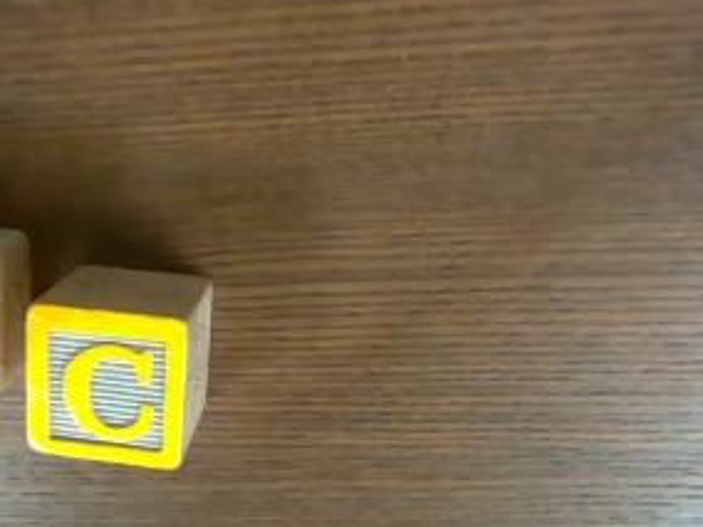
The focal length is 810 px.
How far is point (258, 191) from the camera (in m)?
0.162
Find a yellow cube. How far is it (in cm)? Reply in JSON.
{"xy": [120, 322], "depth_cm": 14.3}
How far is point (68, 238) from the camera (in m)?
0.171
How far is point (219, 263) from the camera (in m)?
0.168
